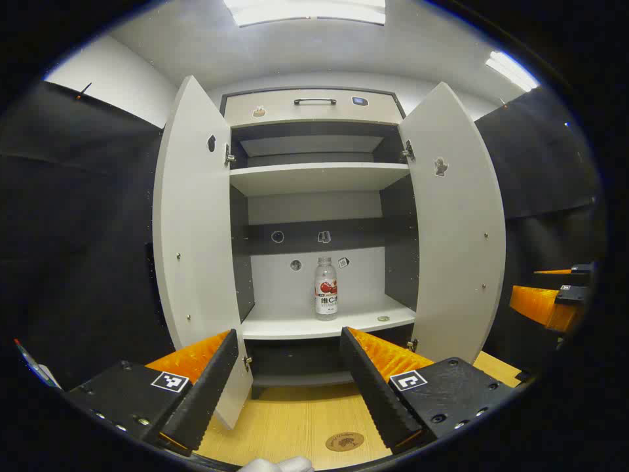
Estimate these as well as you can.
What distance separates the spot at pixel (447, 146) from the camera? Round it.
Answer: approx. 0.32 meters
What's the spatial distance between the open cabinet at (316, 177) and the spot at pixel (350, 104)? Round it.
Answer: approx. 0.26 meters
What's the camera depth reading for the open cabinet at (316, 177)? Round it.
Answer: approx. 0.53 meters
Guess how far the dark handle at (297, 101) is from the lens. Round it.
Answer: approx. 0.44 meters
What is the distance between the camera and the spot at pixel (149, 185)? Round it.
Answer: approx. 0.79 meters
What depth does the camera see the spot at pixel (291, 91) at? Round it.
Answer: approx. 0.45 meters
Depth-wise, which is further back, the spot at pixel (198, 196) or the spot at pixel (407, 284)?
Answer: the spot at pixel (407, 284)
When you look at this photo, can you tell me which of the two, the spot at pixel (142, 263) or the spot at pixel (350, 104), is positioned farther away from the camera that took it?
Answer: the spot at pixel (142, 263)
